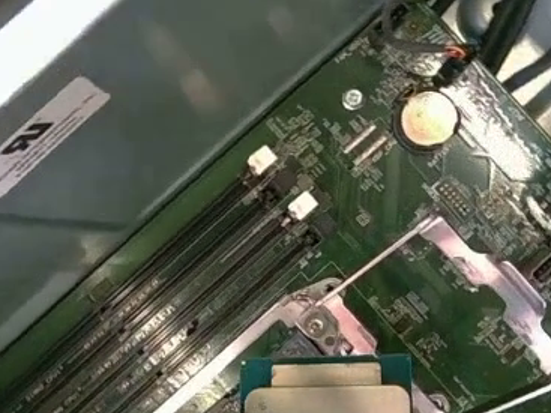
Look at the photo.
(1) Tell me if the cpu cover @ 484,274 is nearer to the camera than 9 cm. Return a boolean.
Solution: false
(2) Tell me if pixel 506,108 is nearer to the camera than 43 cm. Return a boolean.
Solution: true
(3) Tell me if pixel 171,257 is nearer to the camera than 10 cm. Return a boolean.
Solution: false
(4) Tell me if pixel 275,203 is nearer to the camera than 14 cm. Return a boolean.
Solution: false
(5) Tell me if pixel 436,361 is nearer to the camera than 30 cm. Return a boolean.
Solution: true
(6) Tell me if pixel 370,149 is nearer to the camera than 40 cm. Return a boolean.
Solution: true
